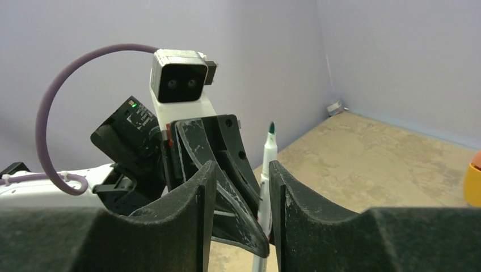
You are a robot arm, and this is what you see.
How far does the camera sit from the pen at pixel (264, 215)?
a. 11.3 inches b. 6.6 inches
b. 6.6 inches
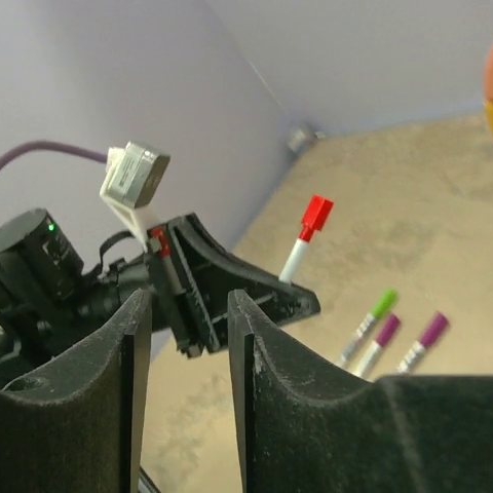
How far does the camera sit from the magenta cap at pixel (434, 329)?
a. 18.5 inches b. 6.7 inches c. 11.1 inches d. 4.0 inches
a. 18.5 inches
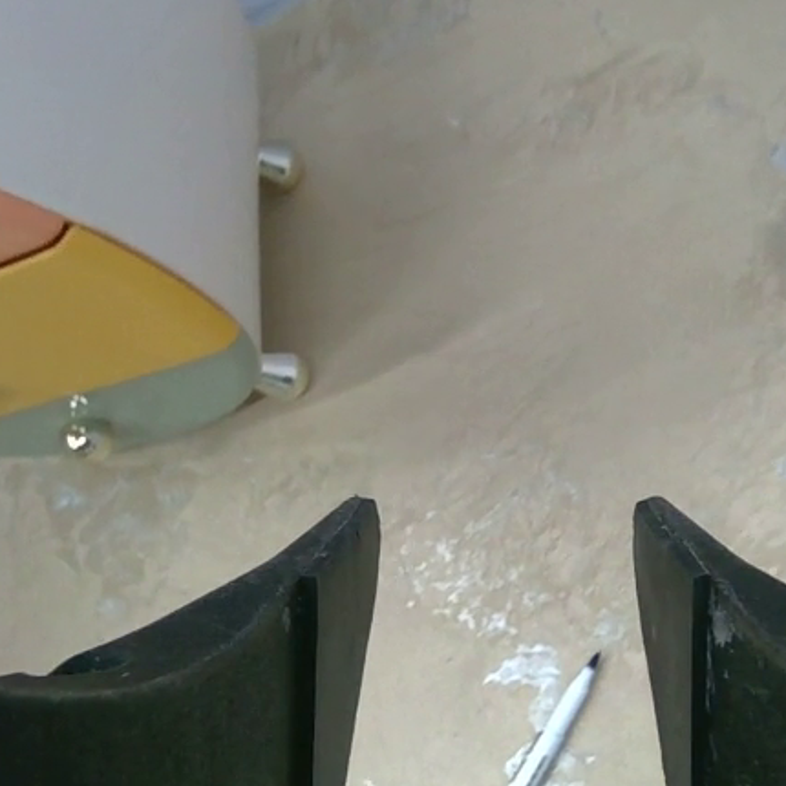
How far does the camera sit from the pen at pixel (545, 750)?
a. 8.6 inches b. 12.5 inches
b. 12.5 inches
